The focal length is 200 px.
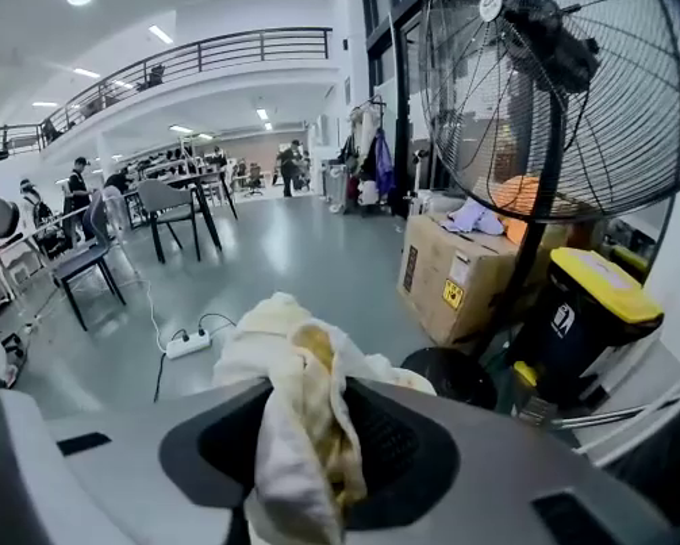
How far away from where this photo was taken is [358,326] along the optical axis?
3.266ft

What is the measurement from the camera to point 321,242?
1946mm

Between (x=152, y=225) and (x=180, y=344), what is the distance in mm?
1500

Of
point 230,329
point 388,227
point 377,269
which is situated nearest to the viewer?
point 230,329

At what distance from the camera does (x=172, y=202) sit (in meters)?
1.264

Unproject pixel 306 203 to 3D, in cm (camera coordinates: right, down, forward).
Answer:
(-59.8, -126.6, 361.3)

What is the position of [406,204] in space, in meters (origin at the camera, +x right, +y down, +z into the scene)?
(0.856, -0.863, 2.554)

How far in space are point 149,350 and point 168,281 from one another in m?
0.760

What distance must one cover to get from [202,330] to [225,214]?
9.846 feet

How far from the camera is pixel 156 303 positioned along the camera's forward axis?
1.066 meters

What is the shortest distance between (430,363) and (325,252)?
1.233m

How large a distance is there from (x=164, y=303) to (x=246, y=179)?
15.775 feet

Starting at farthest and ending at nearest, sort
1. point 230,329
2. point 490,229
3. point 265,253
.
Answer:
1. point 265,253
2. point 230,329
3. point 490,229

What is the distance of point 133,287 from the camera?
121.3cm

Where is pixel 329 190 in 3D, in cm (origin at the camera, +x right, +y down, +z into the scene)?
(-16.4, -140.5, 336.8)

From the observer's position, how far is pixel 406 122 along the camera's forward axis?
2177 mm

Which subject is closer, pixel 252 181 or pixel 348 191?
pixel 348 191

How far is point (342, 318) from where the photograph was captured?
3.427 feet

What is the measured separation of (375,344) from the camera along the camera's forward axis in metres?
0.895

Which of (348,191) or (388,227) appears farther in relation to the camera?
(348,191)

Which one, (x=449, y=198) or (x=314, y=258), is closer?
(x=449, y=198)

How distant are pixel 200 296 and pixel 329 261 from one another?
0.973 m

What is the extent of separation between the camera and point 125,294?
1.128m
